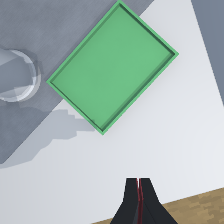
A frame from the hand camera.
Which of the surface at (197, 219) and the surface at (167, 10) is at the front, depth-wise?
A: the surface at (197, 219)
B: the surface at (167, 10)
B
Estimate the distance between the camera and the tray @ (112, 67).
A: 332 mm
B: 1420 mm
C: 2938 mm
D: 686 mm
A
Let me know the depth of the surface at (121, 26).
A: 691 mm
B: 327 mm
B
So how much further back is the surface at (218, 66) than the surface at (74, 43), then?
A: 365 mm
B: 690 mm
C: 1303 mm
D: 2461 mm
A
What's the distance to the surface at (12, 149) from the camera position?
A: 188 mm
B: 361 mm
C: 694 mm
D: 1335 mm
B
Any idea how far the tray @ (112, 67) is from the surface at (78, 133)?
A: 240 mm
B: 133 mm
B
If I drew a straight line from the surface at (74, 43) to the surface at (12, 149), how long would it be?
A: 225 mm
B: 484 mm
A
